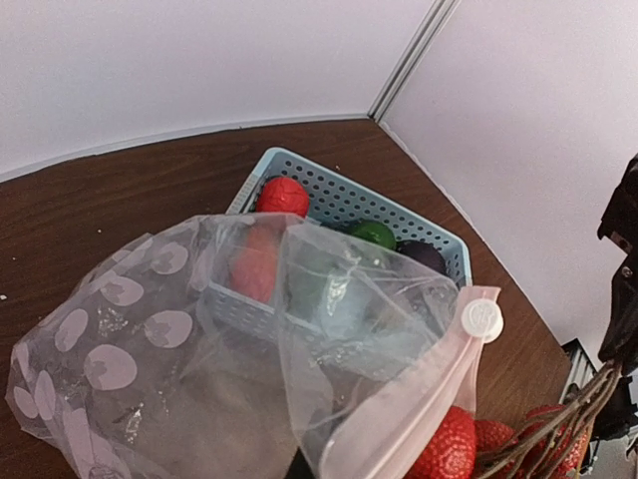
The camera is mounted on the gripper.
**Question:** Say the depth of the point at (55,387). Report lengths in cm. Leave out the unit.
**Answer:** 20.7

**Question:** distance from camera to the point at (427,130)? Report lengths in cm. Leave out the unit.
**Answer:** 70.1

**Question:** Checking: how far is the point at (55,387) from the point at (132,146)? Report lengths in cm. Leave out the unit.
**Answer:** 34.6

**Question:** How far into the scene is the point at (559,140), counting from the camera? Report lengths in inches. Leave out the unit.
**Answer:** 19.4

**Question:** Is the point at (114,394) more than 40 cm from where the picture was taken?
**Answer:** No.

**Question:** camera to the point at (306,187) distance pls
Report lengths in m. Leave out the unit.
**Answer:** 0.425

